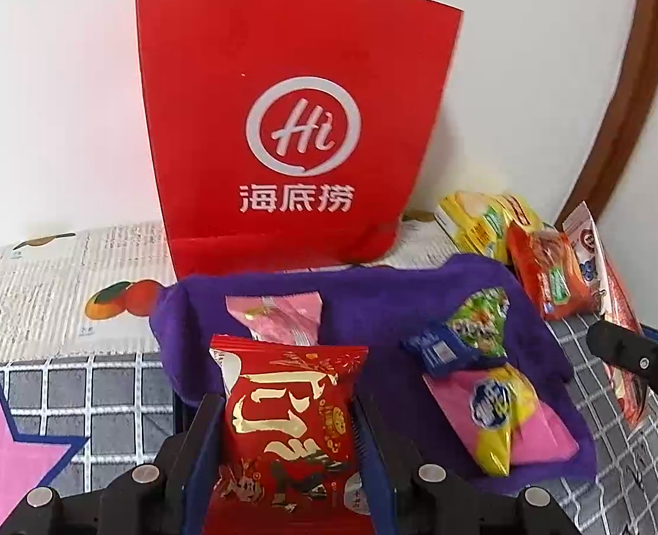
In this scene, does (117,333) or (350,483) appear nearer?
(350,483)

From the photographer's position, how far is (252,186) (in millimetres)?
287

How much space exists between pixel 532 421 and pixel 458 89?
0.38 meters

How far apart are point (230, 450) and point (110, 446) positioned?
0.18 metres

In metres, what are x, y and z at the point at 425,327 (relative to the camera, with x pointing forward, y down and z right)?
(0.335, 0.055, 0.092)

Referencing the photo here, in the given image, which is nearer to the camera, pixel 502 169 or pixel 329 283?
pixel 329 283

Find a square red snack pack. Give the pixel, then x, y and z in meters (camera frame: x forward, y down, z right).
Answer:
(290, 434), at (0.096, 0.047, -0.010)

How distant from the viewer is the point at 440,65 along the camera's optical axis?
0.24m

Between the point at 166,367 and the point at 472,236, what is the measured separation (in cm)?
36.4

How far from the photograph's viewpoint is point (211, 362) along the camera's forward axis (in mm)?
275

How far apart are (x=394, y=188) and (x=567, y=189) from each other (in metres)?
0.50

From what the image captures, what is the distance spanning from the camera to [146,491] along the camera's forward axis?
60 millimetres

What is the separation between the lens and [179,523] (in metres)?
0.06

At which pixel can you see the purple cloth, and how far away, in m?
(353, 297), 0.331 m

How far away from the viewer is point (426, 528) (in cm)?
6.1

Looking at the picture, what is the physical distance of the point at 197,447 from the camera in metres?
0.08

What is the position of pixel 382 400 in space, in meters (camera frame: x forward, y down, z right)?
(0.275, 0.105, 0.044)

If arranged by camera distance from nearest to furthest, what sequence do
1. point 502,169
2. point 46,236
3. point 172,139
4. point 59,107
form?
1. point 172,139
2. point 59,107
3. point 46,236
4. point 502,169

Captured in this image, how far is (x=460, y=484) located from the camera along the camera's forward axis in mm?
69
